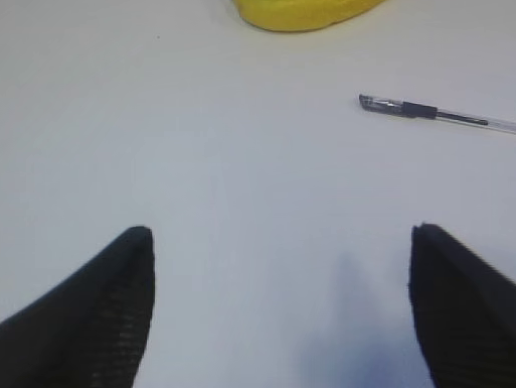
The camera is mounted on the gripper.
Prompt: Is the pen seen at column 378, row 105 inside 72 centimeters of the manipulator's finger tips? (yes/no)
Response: yes

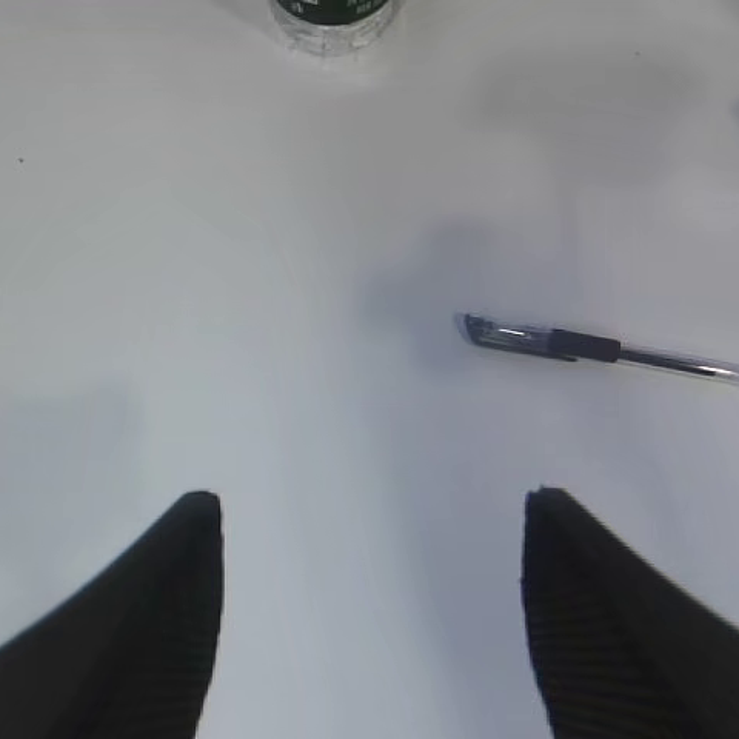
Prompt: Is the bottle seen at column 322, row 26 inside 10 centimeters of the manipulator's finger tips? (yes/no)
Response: no

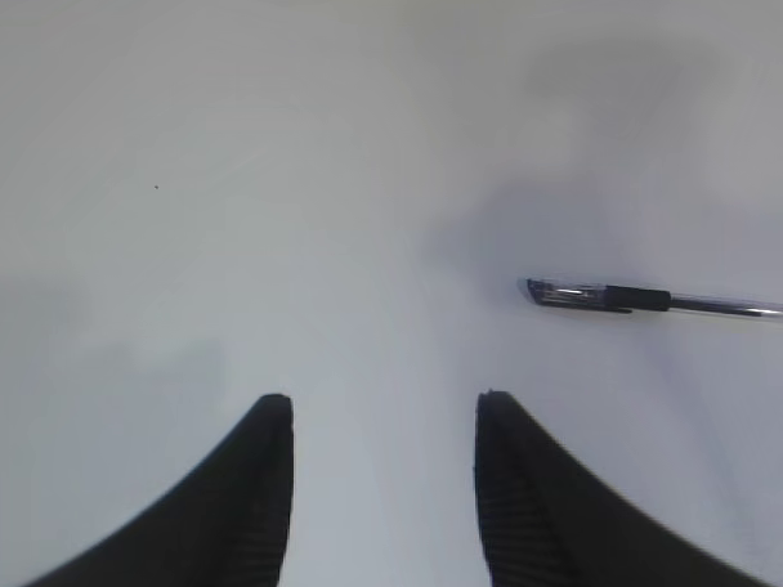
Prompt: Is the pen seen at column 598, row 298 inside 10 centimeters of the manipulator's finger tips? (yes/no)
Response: no

